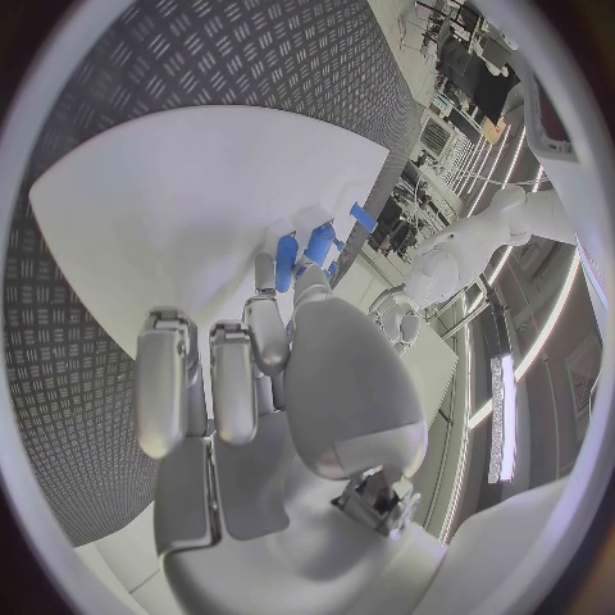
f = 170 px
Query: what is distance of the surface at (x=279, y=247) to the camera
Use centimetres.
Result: 12.1 cm
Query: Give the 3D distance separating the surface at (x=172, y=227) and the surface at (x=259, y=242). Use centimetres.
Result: 6.8 cm
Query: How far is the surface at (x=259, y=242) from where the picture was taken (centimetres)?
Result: 12.4 cm
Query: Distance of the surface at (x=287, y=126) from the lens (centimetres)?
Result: 7.9 cm
